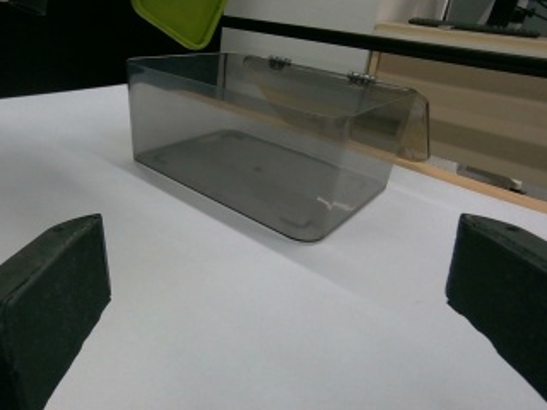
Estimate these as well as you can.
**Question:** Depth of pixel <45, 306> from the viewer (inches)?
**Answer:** ~2.4 in

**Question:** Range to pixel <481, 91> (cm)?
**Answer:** ~129.5 cm

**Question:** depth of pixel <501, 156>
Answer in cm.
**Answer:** ~134.0 cm

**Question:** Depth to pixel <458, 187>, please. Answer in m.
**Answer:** ~0.418 m

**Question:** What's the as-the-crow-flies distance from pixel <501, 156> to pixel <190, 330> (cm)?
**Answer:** ~143.3 cm

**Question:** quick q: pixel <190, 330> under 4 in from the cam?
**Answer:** No

